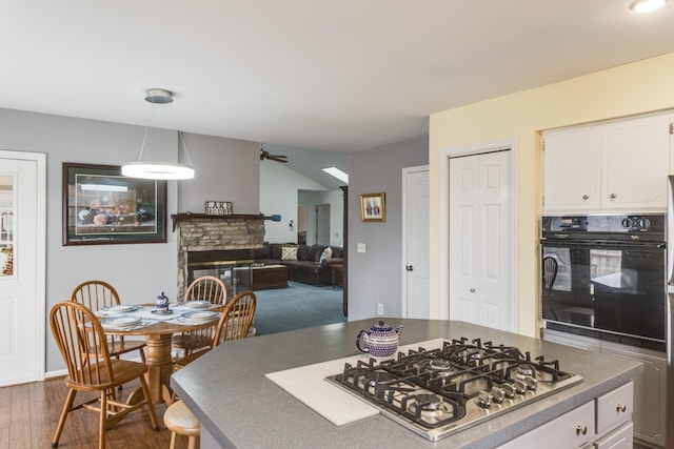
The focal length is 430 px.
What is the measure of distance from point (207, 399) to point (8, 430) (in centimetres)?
257

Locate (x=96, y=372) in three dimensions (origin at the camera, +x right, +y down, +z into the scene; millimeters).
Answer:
(-1500, 926, 2668)

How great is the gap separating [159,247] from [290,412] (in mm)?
3697

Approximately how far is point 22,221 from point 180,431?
10.4ft

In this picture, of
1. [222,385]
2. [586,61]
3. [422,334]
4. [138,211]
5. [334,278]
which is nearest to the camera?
[222,385]

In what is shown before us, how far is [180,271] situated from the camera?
463cm

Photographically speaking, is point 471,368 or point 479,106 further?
point 479,106

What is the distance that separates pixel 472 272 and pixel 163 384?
102 inches

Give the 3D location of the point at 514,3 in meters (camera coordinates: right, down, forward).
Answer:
(0.80, -1.00, 1.93)

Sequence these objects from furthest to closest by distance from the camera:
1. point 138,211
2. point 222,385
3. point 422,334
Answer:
point 138,211
point 422,334
point 222,385

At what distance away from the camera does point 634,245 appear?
8.43 ft

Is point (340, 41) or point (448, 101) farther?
point (448, 101)

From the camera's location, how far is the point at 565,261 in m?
2.92

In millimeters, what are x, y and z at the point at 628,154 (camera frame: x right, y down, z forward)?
(1802, -437, 2648)

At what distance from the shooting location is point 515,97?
10.6 ft

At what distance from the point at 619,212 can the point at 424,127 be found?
215 centimetres

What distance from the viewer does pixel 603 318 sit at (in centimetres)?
272

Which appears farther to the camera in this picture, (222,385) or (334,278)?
(334,278)

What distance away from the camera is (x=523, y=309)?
10.4ft

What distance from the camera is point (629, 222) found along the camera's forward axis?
2.61 metres

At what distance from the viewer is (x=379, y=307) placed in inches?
216

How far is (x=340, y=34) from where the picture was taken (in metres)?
2.25

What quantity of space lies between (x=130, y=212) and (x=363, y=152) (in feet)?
9.68
